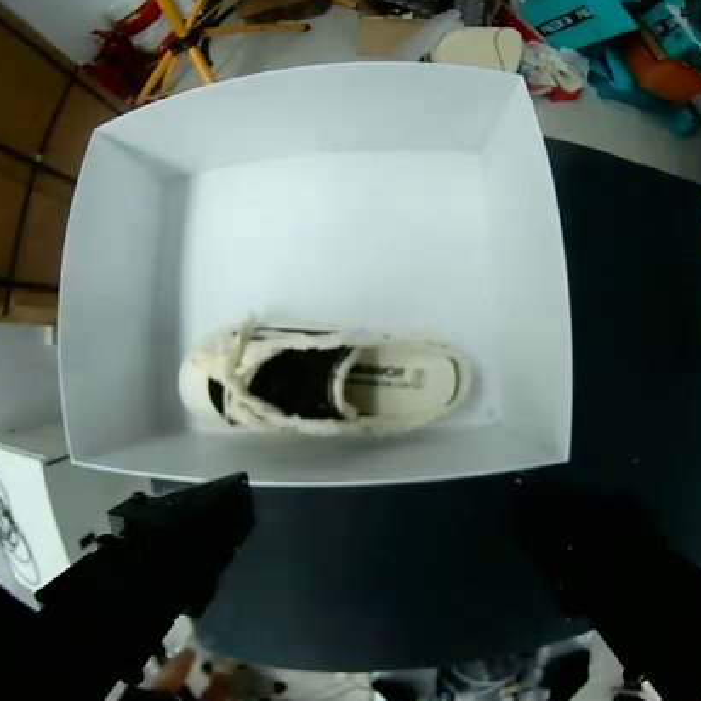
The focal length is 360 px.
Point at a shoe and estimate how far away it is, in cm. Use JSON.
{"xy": [264, 378], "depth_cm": 28.2}
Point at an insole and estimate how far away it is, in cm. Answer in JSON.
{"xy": [397, 380], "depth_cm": 31.2}
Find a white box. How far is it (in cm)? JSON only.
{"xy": [375, 196], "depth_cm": 33.9}
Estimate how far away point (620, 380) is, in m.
0.348
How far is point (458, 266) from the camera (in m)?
0.342
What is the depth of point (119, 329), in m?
0.279
